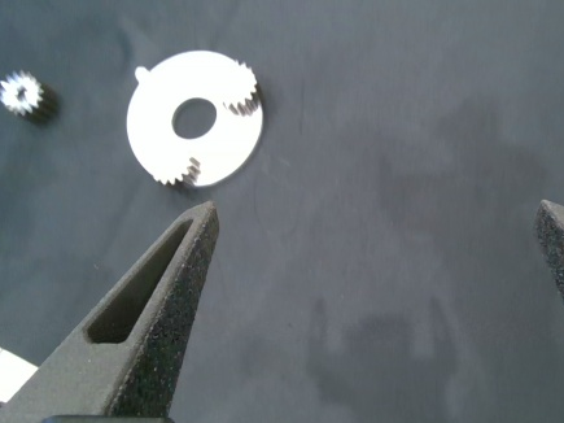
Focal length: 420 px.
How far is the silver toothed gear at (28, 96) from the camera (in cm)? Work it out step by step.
Real span ≈ 3.9 cm
Edges: (16, 114), (38, 82)
Span in the image = √((38 − 16)² + (114 − 82)²) = 39 px
Depth = focal length × real span / span in the image = 420 × 3.9 / 39 = 42.0 cm
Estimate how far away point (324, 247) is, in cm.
39.5
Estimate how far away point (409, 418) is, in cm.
36.6
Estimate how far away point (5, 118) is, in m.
0.450
